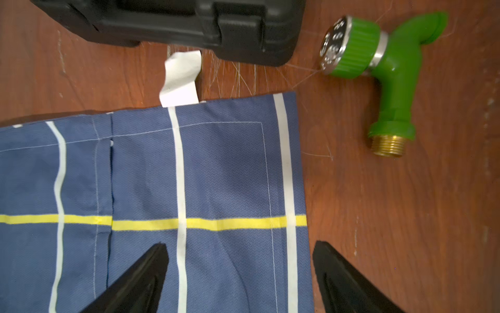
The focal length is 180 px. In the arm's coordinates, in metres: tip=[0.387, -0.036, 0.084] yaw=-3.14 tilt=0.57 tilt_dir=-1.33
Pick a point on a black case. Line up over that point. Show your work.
Black case: at (175, 18)
Spot straight below the gripper: (255, 220)
Offset right in the image: about -0.064 m
Offset up in the image: about 0.160 m
Image right, in the arm's axes = (cos(yaw), sin(yaw)) = (cos(-3.14), sin(-3.14)) = (-1.000, -0.002)
Image up, in the arm's axes = (-sin(yaw), cos(yaw)) = (0.002, -1.000)
Move = offset right * image right + offset up * image up = -0.064 * (-1.000, -0.002) + 0.160 * (0.002, -1.000) = (0.064, -0.160) m
Goal = tip + move = (0.387, -0.036) + (0.064, -0.160) = (0.451, -0.196) m
Distance to move = sqrt(0.064^2 + (-0.160)^2) = 0.172 m
Lined up already (within 0.02 m)? 0.172 >= 0.02, so no
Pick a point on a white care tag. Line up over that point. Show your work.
White care tag: at (180, 78)
Spot straight below the gripper: (255, 220)
Offset right in the image: about -0.079 m
Offset up in the image: about 0.133 m
Image right, in the arm's axes = (cos(yaw), sin(yaw)) = (cos(-3.14), sin(-3.14)) = (-1.000, -0.002)
Image up, in the arm's axes = (-sin(yaw), cos(yaw)) = (0.002, -1.000)
Move = offset right * image right + offset up * image up = -0.079 * (-1.000, -0.002) + 0.133 * (0.002, -1.000) = (0.079, -0.133) m
Goal = tip + move = (0.387, -0.036) + (0.079, -0.133) = (0.466, -0.169) m
Distance to move = sqrt(0.079^2 + (-0.133)^2) = 0.155 m
Lined up already (within 0.02 m)? 0.155 >= 0.02, so no
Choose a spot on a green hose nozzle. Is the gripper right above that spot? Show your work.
Green hose nozzle: at (378, 60)
Spot straight below the gripper: (255, 220)
Offset right in the image: about 0.098 m
Offset up in the image: about 0.124 m
Image right, in the arm's axes = (cos(yaw), sin(yaw)) = (cos(-3.14), sin(-3.14)) = (-1.000, -0.002)
Image up, in the arm's axes = (-sin(yaw), cos(yaw)) = (0.002, -1.000)
Move = offset right * image right + offset up * image up = 0.098 * (-1.000, -0.002) + 0.124 * (0.002, -1.000) = (-0.098, -0.124) m
Goal = tip + move = (0.387, -0.036) + (-0.098, -0.124) = (0.289, -0.160) m
Distance to move = sqrt((-0.098)^2 + (-0.124)^2) = 0.158 m
Lined up (within 0.02 m)? 0.158 >= 0.02, so no
